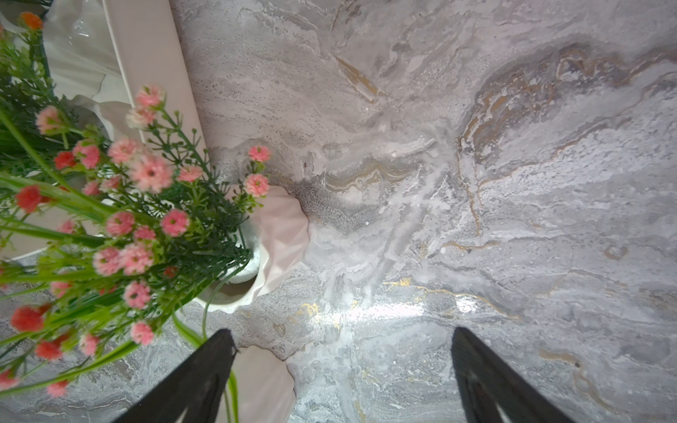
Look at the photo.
Point (312, 301) appears at a camera distance of 25 cm.
Along the camera's viewing axis, point (363, 376) is 24 cm out.
Point (234, 157) and point (447, 190) differ in depth, and the closer of them is point (447, 190).
The photo places point (418, 237) at a depth of 22 cm.
The range from the camera to point (606, 85) is 17 cm.
Point (199, 262) lies at roughly 13 cm from the camera.
